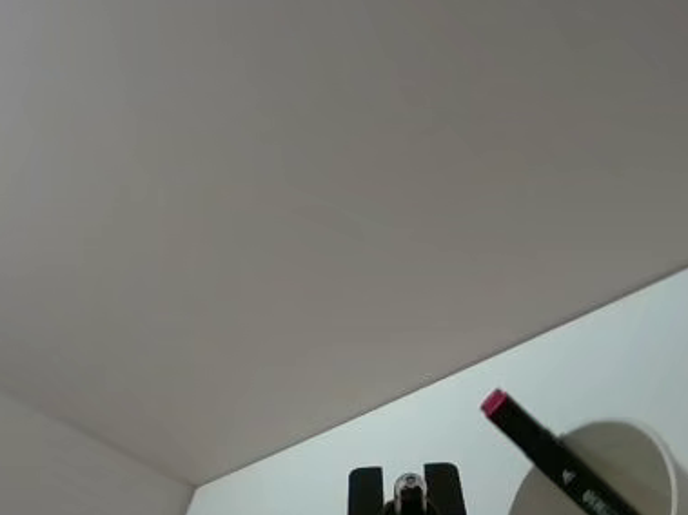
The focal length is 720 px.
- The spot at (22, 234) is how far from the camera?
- The camera sees the spot at (22, 234) at a depth of 66.4 centimeters.
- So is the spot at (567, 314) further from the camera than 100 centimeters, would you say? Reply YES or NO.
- NO
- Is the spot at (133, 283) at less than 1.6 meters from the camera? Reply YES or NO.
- YES
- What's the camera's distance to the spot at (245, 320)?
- Measured from the camera, the spot at (245, 320) is 68.9 centimeters away.
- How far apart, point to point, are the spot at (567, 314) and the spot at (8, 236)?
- The segment joining the spot at (567, 314) and the spot at (8, 236) has a length of 50.3 centimeters.
